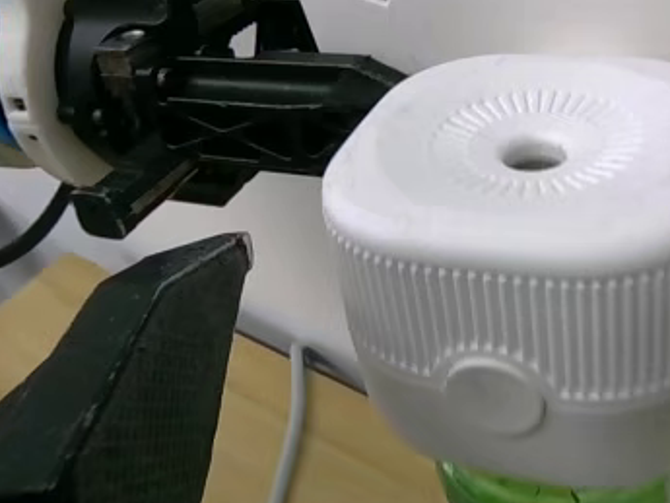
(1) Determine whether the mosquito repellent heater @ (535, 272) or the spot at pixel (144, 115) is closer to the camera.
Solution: the mosquito repellent heater @ (535, 272)
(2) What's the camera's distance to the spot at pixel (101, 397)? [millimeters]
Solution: approx. 69 mm
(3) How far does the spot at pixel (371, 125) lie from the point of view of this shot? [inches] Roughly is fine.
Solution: approx. 5 in
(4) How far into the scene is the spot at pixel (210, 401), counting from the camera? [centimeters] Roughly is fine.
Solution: approx. 9 cm
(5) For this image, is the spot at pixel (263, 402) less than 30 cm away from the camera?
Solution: no
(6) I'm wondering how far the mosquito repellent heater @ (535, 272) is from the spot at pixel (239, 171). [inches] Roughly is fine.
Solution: approx. 4 in
